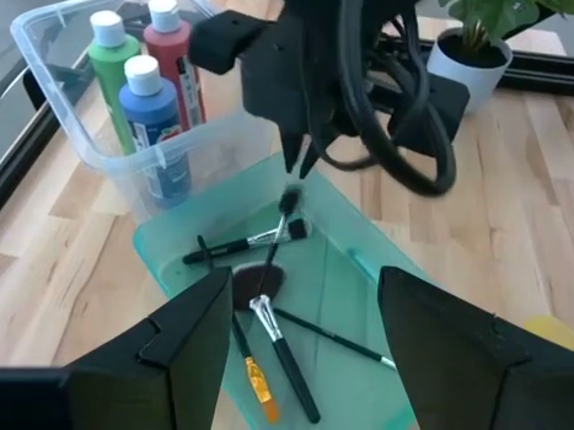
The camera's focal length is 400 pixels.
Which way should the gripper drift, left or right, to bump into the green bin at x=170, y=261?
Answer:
left
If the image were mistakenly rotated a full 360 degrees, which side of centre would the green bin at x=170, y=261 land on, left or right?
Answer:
left
